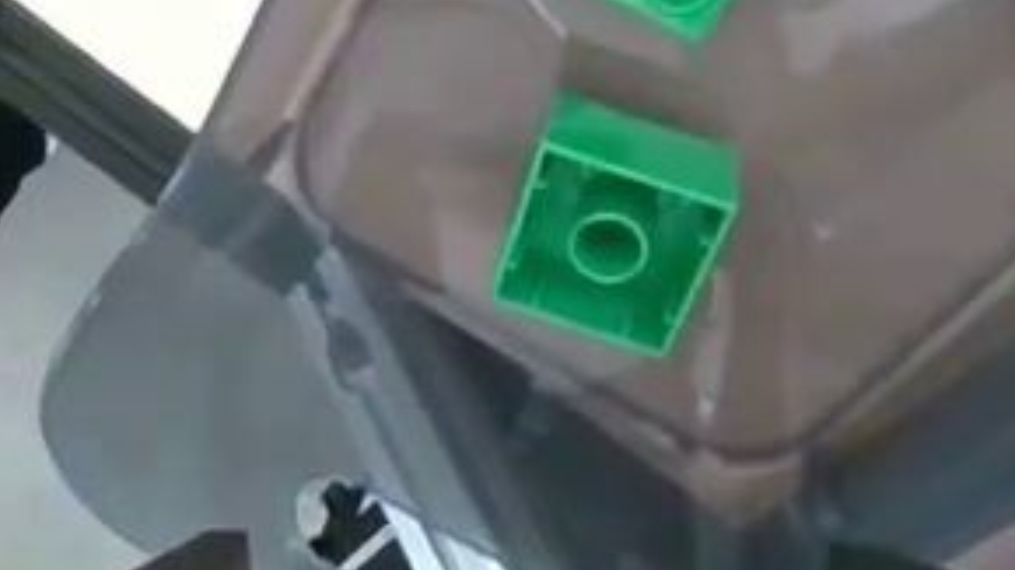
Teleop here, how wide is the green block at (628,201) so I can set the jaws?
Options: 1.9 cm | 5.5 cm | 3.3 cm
3.3 cm
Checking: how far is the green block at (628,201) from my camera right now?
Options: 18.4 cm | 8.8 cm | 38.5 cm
18.4 cm
